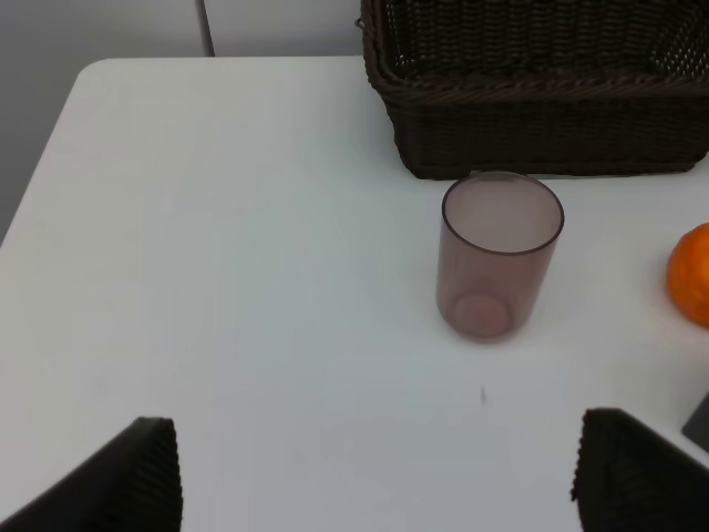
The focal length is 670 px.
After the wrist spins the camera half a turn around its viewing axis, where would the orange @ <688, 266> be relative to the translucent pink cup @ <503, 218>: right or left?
left

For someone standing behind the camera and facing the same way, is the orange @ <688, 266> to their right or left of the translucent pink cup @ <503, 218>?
right

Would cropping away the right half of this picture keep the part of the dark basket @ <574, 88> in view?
no

